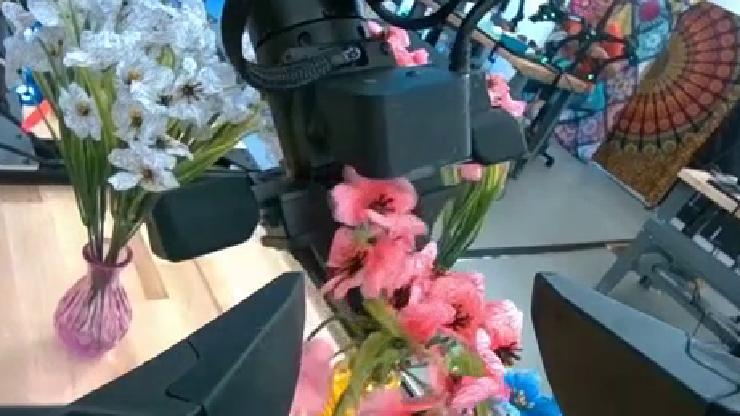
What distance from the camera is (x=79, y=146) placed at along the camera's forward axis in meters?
0.359

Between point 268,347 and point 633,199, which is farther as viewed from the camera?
point 633,199

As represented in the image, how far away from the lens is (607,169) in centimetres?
484.9

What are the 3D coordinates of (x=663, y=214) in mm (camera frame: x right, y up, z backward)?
(1542, -33, -2686)

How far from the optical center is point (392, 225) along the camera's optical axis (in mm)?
213

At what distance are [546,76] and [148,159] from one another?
324.5cm

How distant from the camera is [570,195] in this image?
13.316 ft

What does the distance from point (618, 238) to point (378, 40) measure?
391.3 cm

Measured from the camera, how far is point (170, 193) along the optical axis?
0.672 feet

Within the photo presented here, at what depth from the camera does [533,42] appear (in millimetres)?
3392

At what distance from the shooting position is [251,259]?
2.180 feet

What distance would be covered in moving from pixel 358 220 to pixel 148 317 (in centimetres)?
39.5

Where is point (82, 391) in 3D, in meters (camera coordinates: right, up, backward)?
(-0.242, -0.154, -0.442)

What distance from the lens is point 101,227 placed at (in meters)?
0.411

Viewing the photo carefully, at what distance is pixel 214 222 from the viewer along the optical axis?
212 millimetres

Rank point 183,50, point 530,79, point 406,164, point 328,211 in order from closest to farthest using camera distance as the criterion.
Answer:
point 406,164
point 328,211
point 183,50
point 530,79

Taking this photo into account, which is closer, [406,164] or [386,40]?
[406,164]

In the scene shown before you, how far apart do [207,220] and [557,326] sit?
0.503 ft

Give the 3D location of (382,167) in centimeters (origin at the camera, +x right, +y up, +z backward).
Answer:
(0.5, 1.5, -19.4)

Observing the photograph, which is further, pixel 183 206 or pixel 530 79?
pixel 530 79

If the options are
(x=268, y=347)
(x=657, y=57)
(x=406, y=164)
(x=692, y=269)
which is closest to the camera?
(x=268, y=347)

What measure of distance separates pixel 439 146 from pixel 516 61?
3.124m

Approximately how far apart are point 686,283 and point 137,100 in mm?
3043
